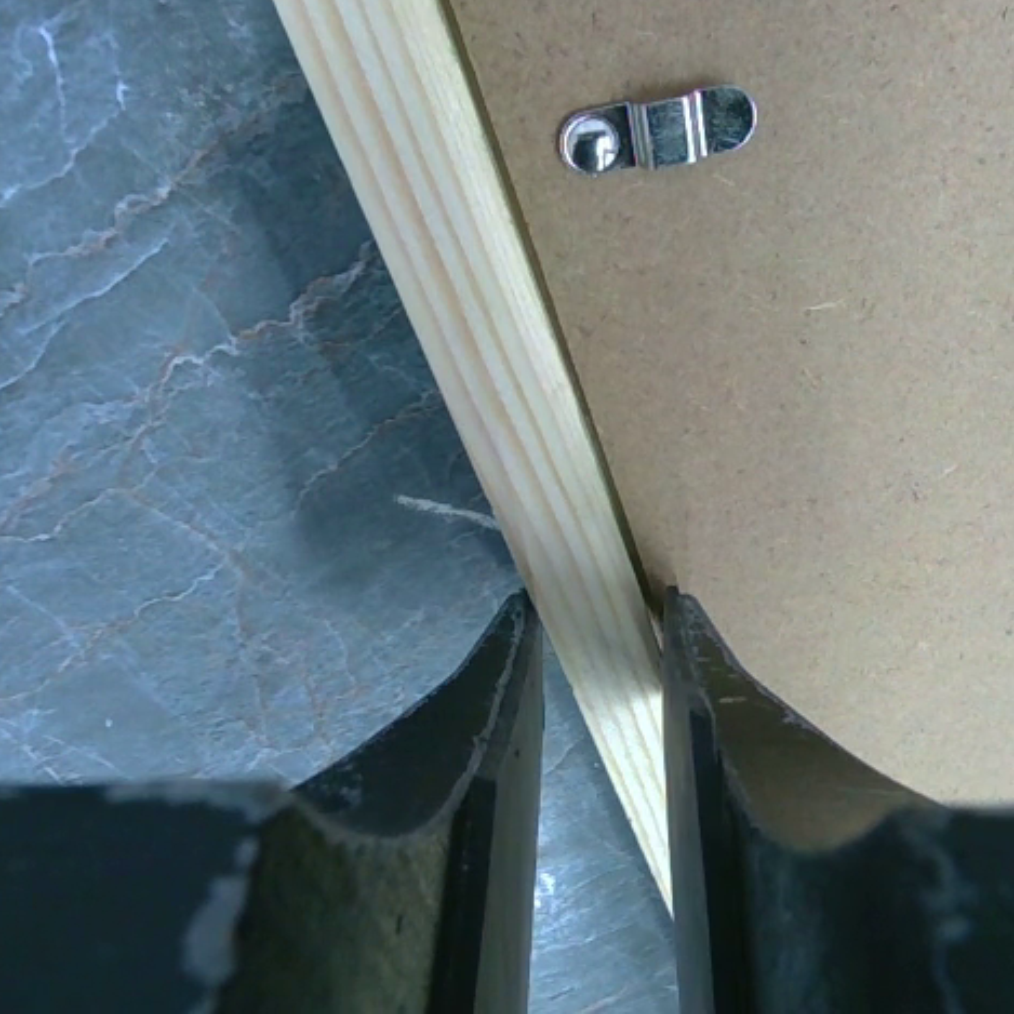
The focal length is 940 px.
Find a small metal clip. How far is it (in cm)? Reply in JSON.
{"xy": [662, 132], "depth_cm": 11.8}
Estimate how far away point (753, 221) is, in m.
0.130
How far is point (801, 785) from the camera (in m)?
0.077
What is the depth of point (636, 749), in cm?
16.8
